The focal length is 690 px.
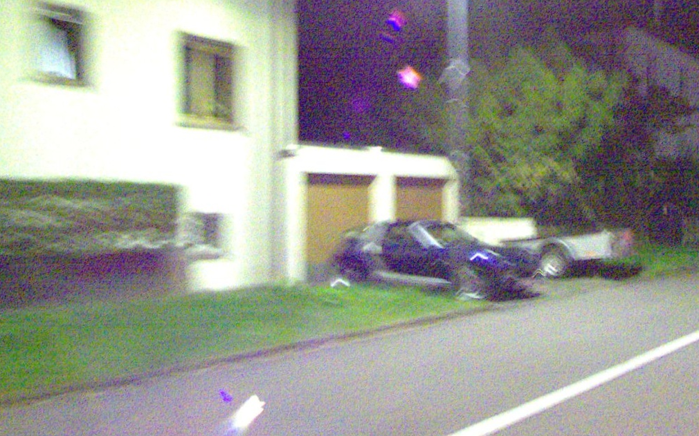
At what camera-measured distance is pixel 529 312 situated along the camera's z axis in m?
8.84

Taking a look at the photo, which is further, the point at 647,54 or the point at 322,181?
the point at 647,54

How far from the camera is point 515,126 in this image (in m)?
15.1

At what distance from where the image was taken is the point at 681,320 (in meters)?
8.61

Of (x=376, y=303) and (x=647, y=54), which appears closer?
(x=376, y=303)

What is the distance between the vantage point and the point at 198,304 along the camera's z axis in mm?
7716

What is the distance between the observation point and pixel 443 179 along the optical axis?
16.6 metres

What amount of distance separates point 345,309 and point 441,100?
371 inches

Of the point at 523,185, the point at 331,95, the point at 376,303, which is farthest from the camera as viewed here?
the point at 331,95

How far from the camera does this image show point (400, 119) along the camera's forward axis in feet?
58.1

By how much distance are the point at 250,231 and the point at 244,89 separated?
2.33 metres

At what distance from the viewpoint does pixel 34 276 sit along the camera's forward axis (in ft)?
23.9

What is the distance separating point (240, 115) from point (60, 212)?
4.51 meters

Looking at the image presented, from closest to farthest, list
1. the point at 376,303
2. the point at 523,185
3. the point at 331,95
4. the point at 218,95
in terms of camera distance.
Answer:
the point at 376,303 < the point at 218,95 < the point at 523,185 < the point at 331,95

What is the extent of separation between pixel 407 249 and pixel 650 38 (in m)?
19.7

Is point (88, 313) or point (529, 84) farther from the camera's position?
point (529, 84)

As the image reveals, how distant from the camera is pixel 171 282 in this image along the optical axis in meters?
8.59

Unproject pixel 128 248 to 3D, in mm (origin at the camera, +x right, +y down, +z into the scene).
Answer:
(-2667, 354, 8147)

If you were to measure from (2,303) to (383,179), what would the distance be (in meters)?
8.79

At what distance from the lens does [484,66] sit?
51.1 ft

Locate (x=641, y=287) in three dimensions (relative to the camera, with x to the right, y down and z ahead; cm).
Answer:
(476, 109, 1159)

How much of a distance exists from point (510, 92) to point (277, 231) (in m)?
6.54

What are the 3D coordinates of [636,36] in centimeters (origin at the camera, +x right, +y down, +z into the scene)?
(1023, -624, 2512)
